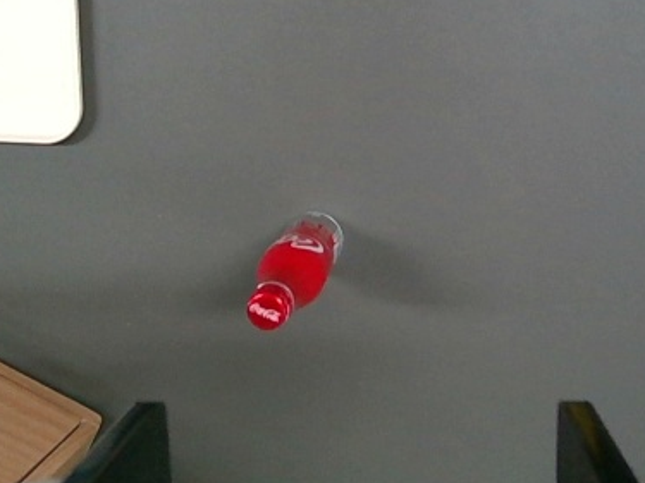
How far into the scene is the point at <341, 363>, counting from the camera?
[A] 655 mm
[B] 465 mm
[A] 655 mm
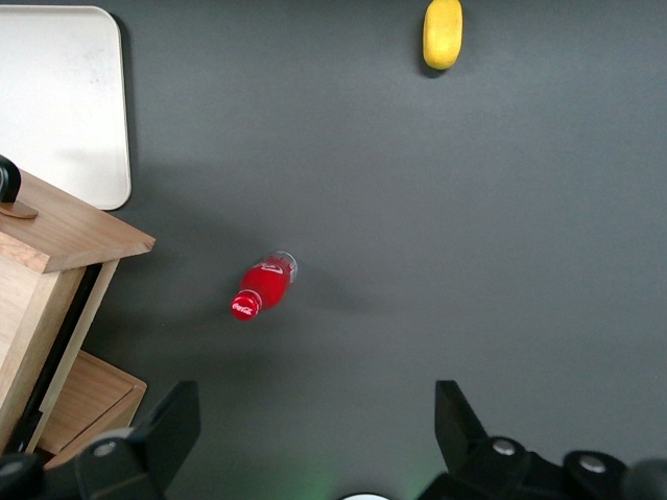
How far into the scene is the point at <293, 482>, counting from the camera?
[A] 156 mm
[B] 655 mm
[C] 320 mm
[B] 655 mm
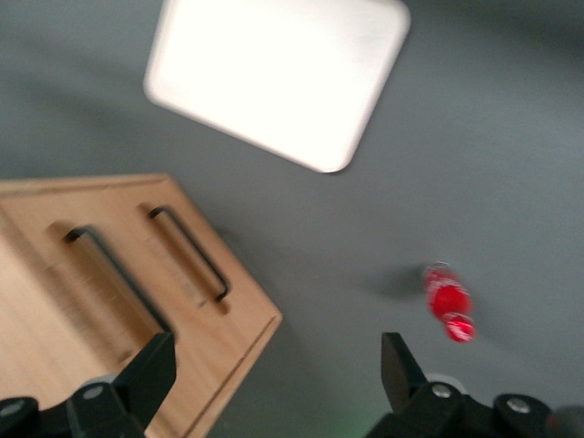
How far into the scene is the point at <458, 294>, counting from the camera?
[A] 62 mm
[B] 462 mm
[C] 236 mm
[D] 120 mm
[B] 462 mm
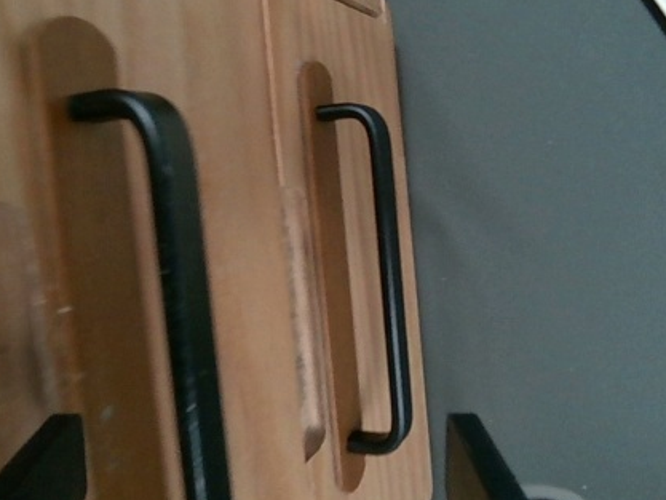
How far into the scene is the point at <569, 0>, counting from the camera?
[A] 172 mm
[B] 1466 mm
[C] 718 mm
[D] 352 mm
[D] 352 mm
